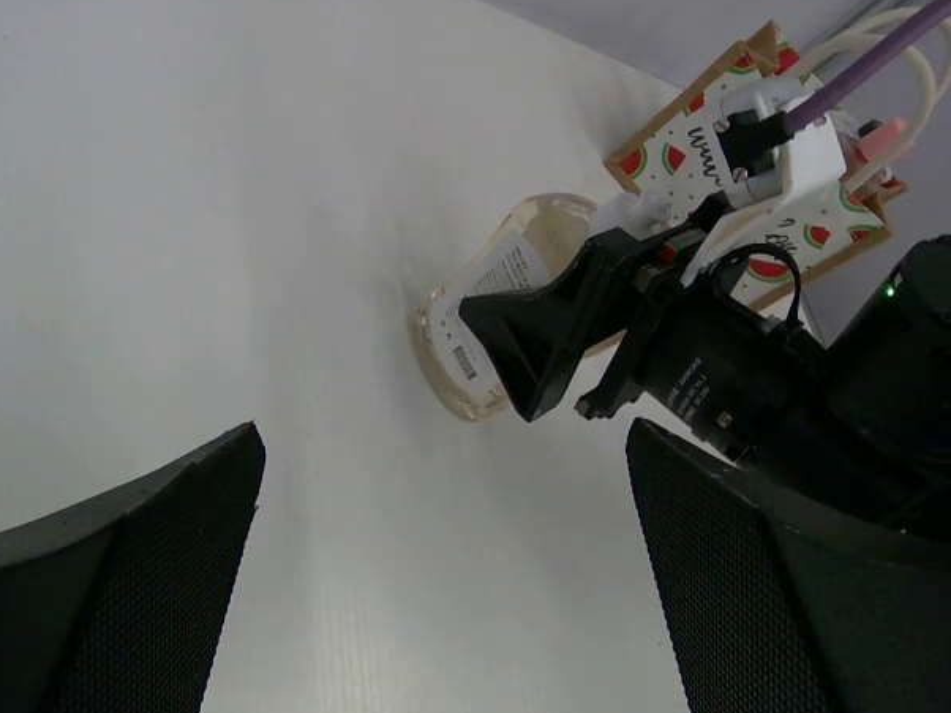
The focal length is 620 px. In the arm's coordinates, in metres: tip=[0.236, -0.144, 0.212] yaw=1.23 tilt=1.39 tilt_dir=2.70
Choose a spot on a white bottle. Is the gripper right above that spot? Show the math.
White bottle: at (548, 226)
Going straight down, the gripper lands at: (249, 564)
Error right in the image ≈ 0.091 m
Error up in the image ≈ 0.146 m
Image right, in the arm's axes = (cos(yaw), sin(yaw)) = (cos(1.23), sin(1.23)) = (0.334, 0.942)
Image up, in the arm's axes = (-sin(yaw), cos(yaw)) = (-0.942, 0.334)
Move = error right · image right + error up · image up = 0.091 · (0.334, 0.942) + 0.146 · (-0.942, 0.334) = (-0.107, 0.134) m
New position = tip + move = (0.236, -0.144) + (-0.107, 0.134) = (0.129, -0.010) m
Length of the move = √((-0.107)² + 0.134²) = 0.171 m
Lined up (within 0.02 m)? 0.171 ≥ 0.02, so no
